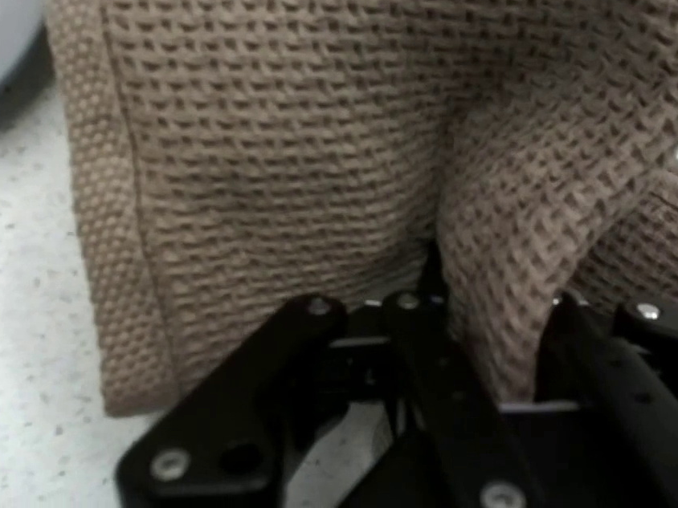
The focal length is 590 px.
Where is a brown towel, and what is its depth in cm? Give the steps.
Pixel: (353, 91)
Edges: (73, 173), (675, 149)
Apparent size = √((675 − 73)² + (173 − 149)²) = 602 px
Physical size ≈ 12.0 cm
Depth = focal length × physical size / apparent size = 590 × 12.0 / 602 = 11.8 cm
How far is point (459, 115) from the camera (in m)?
0.13
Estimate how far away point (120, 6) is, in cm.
11.2
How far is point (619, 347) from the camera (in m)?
0.10
